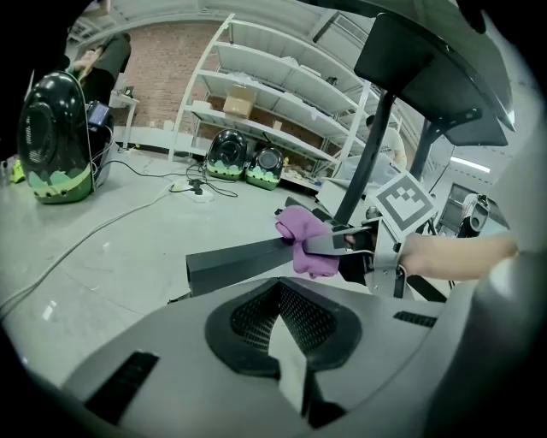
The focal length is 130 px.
Input: Estimate the camera's range to the spot at pixel (242,97). Answer in centimeters. No need to be exact. Format: JSON
Output: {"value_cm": 93}
Input: Depth to the spot at pixel (316,159), please. Answer in centimeters. No need to be exact. Format: JSON
Output: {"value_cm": 204}
Input: Measure how far the spot at pixel (254,162) and the spot at pixel (242,97) are from each other. Answer in centimeters. No need to be exact. Format: JSON
Output: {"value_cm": 65}
Input: Between the spot at pixel (376,134) and the spot at pixel (232,171), which is further from where the shot was taken? Format: JSON
Output: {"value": "spot at pixel (232,171)"}
Input: depth check: the spot at pixel (274,139) vs the spot at pixel (254,162), which is farther
Format: JSON
Output: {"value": "spot at pixel (274,139)"}
